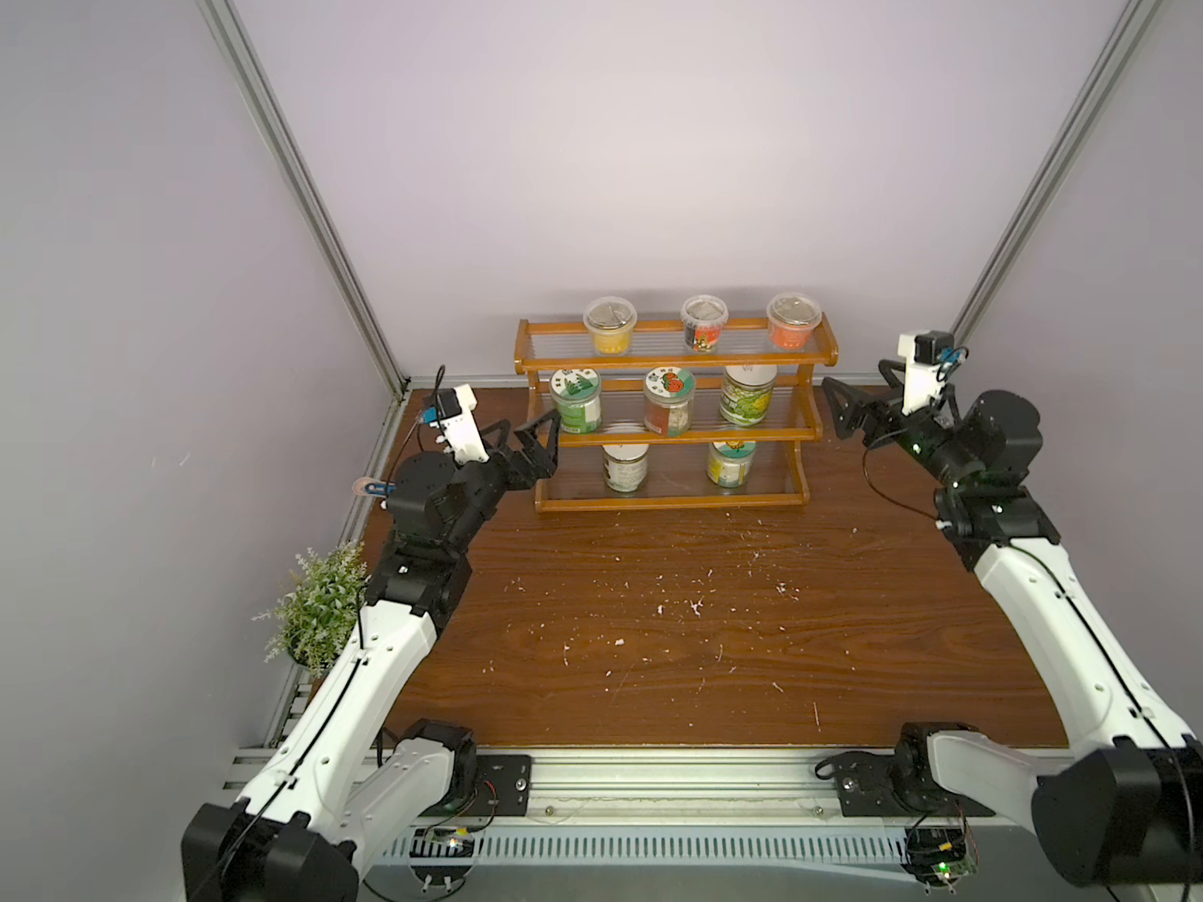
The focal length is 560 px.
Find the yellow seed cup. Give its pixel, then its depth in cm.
(610, 319), 83.7 cm
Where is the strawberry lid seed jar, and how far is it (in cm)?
(669, 390), 88.7 cm
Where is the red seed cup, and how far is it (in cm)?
(703, 316), 84.1 cm
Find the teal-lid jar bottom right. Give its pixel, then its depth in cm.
(729, 464), 100.0 cm
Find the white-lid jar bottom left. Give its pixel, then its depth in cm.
(625, 464), 97.7 cm
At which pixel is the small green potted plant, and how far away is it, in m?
(323, 582), 0.757 m
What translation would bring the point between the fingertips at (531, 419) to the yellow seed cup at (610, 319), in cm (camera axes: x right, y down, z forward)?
9.8, -15.0, 10.5
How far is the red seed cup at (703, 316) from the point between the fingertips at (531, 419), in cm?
30.5
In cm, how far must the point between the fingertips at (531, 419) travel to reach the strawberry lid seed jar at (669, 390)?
25.0
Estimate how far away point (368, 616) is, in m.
0.518
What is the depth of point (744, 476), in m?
1.023
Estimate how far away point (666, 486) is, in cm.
107.0
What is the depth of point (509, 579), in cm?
94.5
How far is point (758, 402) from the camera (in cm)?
91.3
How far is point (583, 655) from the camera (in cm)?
86.3
